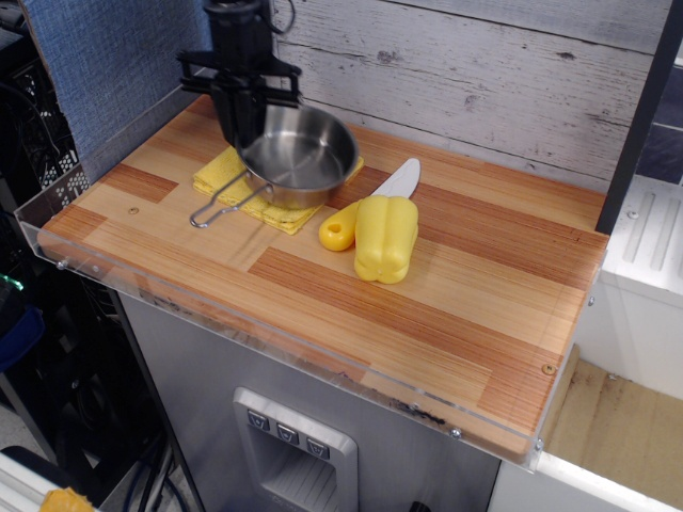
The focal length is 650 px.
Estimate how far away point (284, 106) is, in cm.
48.7
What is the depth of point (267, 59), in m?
0.49
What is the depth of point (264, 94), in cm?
48.7
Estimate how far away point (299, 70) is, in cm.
47.1
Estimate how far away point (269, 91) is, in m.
0.49
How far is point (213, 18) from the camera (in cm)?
45.5
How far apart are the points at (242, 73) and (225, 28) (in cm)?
3.3
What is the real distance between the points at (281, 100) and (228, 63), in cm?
4.6
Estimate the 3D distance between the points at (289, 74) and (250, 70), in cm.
3.0
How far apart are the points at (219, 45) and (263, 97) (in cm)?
4.9
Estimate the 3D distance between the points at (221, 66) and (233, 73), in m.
0.01
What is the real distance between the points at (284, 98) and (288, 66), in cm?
2.3
